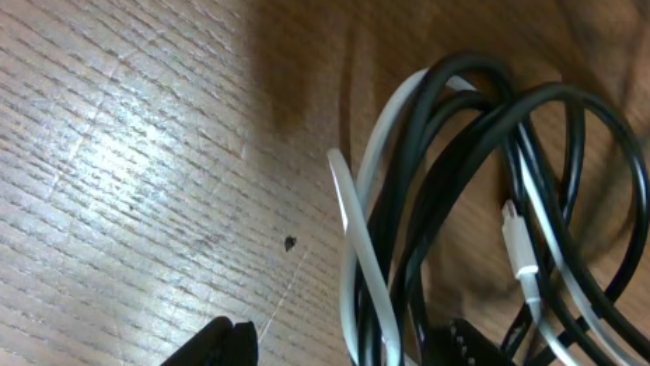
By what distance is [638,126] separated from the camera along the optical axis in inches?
5.56

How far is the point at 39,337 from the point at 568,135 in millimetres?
178

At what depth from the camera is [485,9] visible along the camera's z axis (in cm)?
12.2

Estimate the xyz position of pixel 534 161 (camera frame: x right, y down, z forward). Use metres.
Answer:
(0.061, -0.006, 0.131)

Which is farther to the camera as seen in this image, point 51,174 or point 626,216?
point 626,216

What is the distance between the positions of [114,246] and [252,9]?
3.14 inches

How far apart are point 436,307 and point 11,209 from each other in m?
0.136

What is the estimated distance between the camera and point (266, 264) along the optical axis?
0.477 feet

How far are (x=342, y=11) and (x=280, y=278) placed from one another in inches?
3.27

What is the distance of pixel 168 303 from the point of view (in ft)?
0.482

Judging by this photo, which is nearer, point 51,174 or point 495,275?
point 51,174

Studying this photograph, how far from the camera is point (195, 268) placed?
0.469ft

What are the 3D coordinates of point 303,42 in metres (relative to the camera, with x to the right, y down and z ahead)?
(-0.006, -0.037, 0.120)

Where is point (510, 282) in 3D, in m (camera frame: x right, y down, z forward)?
(0.066, 0.035, 0.160)

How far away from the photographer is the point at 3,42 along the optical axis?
113 millimetres

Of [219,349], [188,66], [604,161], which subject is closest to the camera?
[219,349]

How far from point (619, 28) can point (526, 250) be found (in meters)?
0.070

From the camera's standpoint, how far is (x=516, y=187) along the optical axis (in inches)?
5.37

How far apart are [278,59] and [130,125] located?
0.142 feet

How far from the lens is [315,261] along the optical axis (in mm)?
147

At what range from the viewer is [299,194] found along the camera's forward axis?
13.7 centimetres

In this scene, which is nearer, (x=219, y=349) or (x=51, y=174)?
(x=219, y=349)

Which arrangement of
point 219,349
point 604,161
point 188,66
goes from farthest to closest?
point 604,161 → point 188,66 → point 219,349
